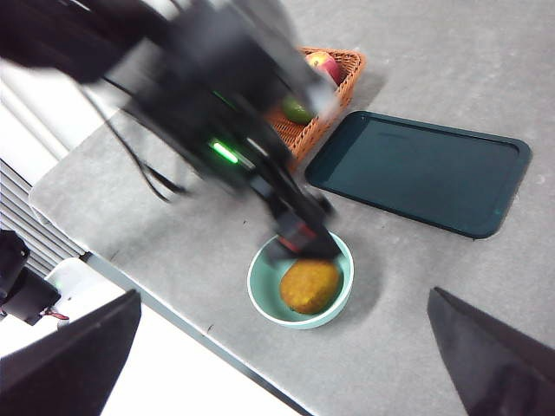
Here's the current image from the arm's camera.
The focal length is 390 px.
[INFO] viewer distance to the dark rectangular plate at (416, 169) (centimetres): 53.3
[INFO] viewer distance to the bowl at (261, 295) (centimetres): 43.6
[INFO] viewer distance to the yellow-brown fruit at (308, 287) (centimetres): 42.5
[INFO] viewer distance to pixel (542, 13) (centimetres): 66.6
